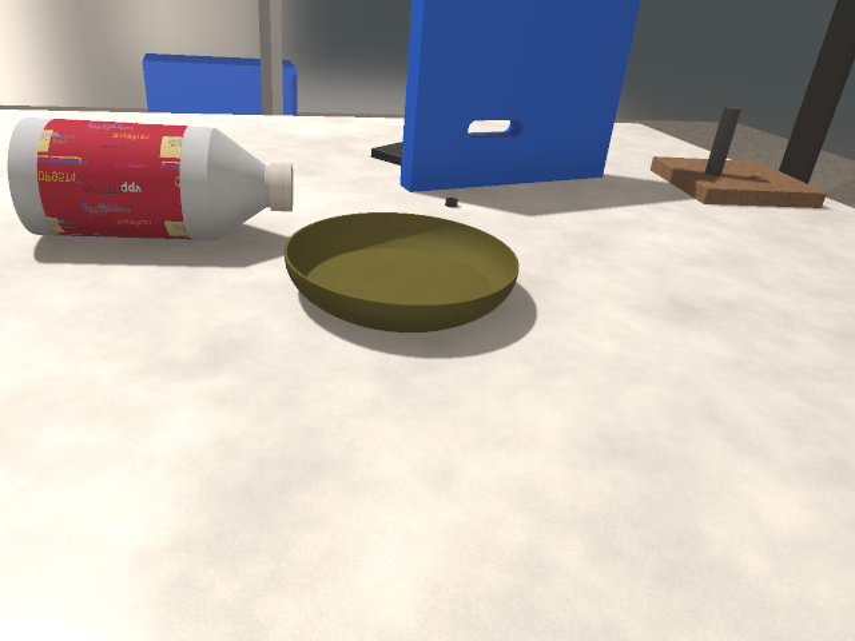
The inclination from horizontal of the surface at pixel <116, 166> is 59 degrees.
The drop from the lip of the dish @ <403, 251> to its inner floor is 2.0 cm.
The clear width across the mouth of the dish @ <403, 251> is 12.7 cm.
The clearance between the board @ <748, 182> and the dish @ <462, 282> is 27.9 cm.
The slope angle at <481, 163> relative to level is 90 degrees.
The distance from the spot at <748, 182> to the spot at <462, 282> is 37.2 cm.
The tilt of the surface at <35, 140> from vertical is 53 degrees.
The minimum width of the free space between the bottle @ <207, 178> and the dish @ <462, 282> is 2.3 cm.
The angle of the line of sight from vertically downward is 62 degrees.
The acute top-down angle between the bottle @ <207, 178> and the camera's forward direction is 80 degrees.
